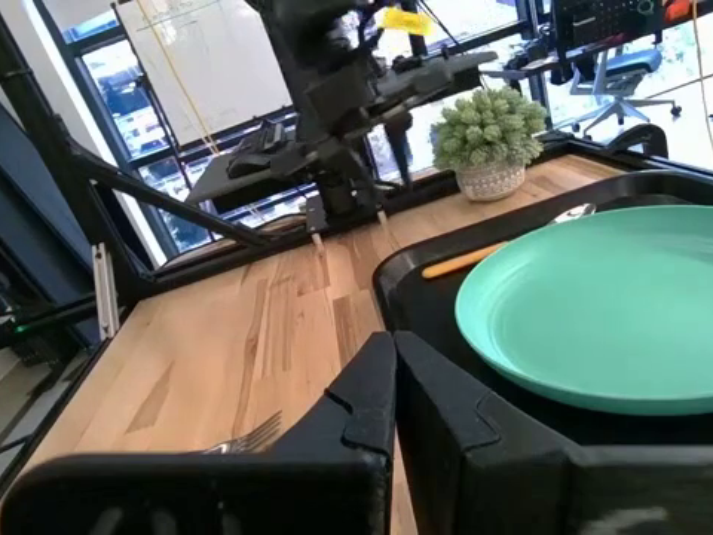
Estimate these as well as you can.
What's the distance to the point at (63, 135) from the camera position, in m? Approx. 0.686 meters
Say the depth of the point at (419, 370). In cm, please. Approx. 8.4 centimeters
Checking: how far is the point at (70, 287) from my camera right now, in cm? Approx. 278.6 centimeters
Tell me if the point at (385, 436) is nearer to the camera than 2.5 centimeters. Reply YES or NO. NO
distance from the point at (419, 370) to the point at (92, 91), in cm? Approx. 397.1 centimeters
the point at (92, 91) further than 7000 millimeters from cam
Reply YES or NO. NO
